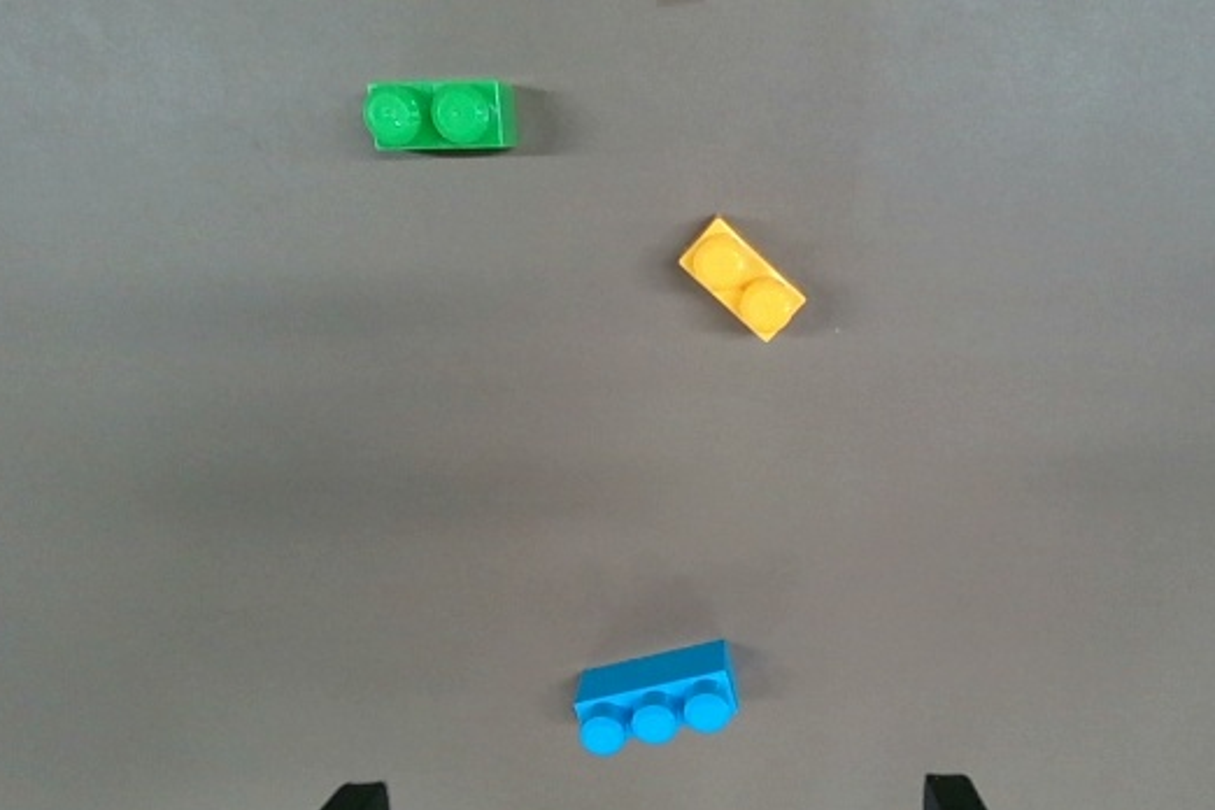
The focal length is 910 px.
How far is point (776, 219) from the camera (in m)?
0.487
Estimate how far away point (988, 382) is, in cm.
51.9
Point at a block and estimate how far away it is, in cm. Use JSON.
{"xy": [643, 699], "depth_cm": 53.4}
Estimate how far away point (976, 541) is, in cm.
55.2
